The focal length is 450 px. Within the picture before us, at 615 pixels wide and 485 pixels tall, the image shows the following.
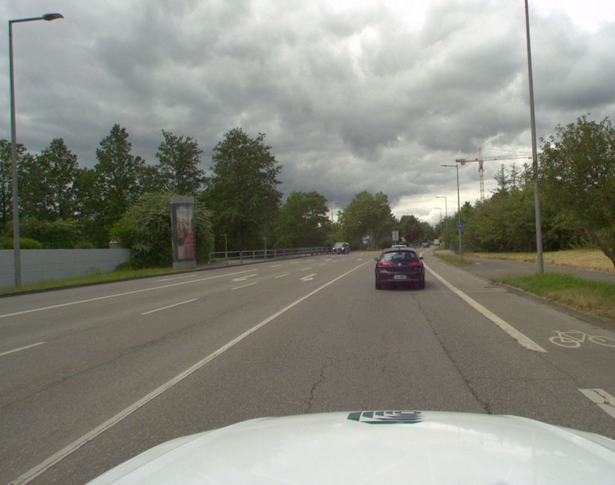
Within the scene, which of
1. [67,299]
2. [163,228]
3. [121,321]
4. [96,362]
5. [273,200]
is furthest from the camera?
[273,200]

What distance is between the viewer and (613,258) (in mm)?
7363

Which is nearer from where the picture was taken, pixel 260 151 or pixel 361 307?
pixel 361 307

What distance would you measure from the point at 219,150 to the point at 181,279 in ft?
105

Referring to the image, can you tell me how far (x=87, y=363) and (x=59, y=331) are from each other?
3.11 metres

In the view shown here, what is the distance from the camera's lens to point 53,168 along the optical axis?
60914 millimetres

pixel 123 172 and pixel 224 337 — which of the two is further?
pixel 123 172

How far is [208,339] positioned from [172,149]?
5199cm

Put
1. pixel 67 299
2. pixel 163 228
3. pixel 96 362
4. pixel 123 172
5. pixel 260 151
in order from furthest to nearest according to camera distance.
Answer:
1. pixel 123 172
2. pixel 260 151
3. pixel 163 228
4. pixel 67 299
5. pixel 96 362

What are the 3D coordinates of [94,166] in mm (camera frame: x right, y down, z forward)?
(-25509, -9284, 60439)

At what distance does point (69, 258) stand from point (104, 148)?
115 ft

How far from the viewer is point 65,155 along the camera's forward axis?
6185 cm

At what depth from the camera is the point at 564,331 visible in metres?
7.02

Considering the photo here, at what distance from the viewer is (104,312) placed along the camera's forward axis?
40.3 ft

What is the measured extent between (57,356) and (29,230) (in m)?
36.5

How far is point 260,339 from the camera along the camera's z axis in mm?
7597

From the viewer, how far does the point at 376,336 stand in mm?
7412

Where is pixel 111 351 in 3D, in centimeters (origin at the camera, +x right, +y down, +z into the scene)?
(-286, 162, 736)

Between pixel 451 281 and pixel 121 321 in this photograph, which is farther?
pixel 451 281

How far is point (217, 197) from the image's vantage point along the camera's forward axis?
56.1 metres

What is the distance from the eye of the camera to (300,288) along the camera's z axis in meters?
16.9

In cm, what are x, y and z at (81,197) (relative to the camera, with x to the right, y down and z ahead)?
(-2642, -542, 5937)

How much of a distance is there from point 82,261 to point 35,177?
38.9m
